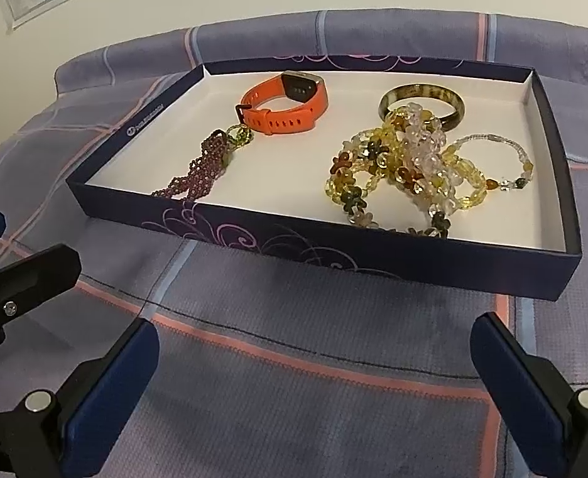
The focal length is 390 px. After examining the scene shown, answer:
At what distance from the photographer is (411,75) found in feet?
0.883

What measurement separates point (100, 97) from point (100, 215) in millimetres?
260

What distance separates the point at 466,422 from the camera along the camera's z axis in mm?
117

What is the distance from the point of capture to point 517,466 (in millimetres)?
100

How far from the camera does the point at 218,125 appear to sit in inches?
11.63

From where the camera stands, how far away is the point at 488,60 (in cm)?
30.7

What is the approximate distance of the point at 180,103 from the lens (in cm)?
32.0

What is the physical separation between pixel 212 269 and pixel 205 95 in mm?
215

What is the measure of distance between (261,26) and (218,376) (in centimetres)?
36.7

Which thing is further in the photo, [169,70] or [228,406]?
[169,70]

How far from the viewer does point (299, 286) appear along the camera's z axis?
0.177 metres

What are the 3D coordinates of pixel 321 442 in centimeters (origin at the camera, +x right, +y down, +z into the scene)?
(0.9, 7.4, 12.5)

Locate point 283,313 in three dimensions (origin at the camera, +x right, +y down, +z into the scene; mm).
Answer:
(-5, 33, 168)

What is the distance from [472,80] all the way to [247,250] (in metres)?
0.207

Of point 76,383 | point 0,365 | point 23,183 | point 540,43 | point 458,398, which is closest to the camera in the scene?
point 76,383

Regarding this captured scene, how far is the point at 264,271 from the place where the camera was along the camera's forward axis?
0.186 meters

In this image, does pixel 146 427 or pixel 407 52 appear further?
pixel 407 52

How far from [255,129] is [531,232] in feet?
0.647

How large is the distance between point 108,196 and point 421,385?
0.198 m

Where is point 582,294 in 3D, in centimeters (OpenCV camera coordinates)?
(12.9, 2.7, 13.7)

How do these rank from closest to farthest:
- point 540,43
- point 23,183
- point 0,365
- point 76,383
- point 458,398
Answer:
point 76,383 < point 458,398 < point 0,365 < point 540,43 < point 23,183

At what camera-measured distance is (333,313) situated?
16.3cm

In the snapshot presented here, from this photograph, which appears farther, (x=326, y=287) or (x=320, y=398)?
(x=326, y=287)
